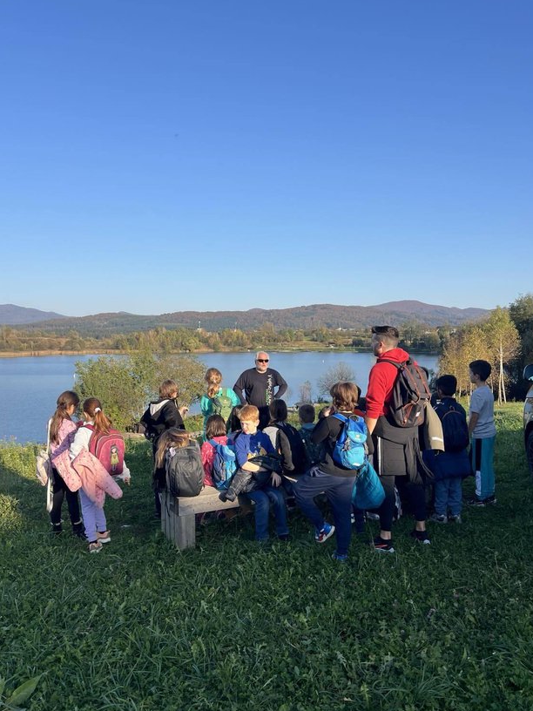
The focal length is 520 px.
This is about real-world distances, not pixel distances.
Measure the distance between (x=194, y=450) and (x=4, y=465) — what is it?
652 cm

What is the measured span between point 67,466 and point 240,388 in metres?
2.58

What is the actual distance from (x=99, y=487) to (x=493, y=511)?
4377 mm

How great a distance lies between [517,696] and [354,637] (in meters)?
1.01

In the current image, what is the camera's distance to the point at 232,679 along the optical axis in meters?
3.10

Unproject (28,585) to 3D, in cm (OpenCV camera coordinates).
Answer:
(-201, 194, 437)

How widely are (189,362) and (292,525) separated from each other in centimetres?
6192

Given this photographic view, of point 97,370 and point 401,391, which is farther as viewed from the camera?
point 97,370

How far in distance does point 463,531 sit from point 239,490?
7.62 feet

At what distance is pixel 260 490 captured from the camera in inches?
205

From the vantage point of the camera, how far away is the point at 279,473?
526 centimetres

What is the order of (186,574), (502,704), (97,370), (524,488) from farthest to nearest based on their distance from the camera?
(97,370)
(524,488)
(186,574)
(502,704)

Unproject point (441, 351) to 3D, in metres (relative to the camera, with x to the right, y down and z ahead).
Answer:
(23.16, -0.45, 69.86)

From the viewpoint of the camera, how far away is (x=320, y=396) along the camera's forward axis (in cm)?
5450

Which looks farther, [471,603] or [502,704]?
[471,603]

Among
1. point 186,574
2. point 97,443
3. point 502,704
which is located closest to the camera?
point 502,704

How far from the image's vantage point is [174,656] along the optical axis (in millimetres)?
3328

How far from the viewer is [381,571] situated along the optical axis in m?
4.36

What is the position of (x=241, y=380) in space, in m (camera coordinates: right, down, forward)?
(-0.34, 0.35, 7.14)

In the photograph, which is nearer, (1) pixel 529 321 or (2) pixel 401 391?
(2) pixel 401 391

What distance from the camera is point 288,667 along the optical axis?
3.19 m

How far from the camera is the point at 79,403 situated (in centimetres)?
571

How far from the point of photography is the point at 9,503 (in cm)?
704
